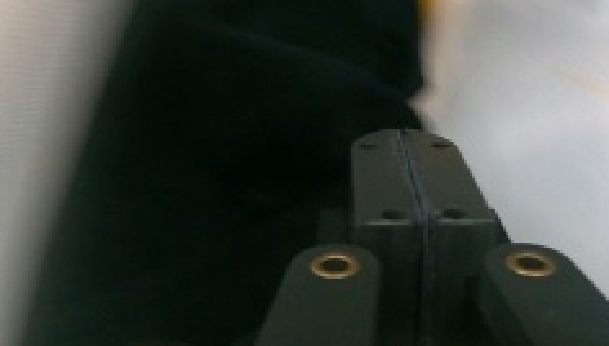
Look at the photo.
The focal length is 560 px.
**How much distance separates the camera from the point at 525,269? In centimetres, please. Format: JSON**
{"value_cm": 7.3}

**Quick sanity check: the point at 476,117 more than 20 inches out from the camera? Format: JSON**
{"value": false}

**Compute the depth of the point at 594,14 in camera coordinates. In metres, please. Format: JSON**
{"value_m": 0.179}

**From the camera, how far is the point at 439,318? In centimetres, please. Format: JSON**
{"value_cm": 8.4}

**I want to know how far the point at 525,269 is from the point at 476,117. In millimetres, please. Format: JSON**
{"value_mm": 107}

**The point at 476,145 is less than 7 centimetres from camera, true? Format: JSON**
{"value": false}

